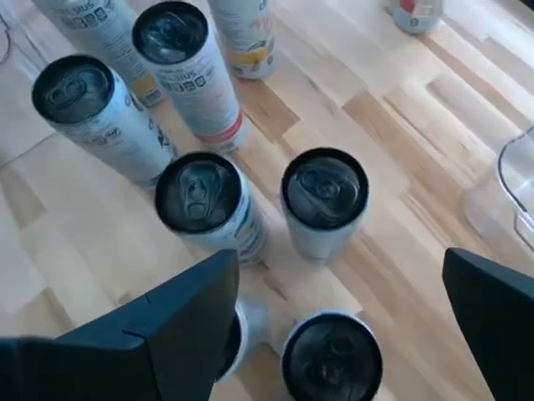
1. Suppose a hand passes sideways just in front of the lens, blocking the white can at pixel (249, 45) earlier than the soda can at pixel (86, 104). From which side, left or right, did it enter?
right
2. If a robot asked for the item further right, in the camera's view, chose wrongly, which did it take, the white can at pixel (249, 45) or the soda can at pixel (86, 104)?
the soda can
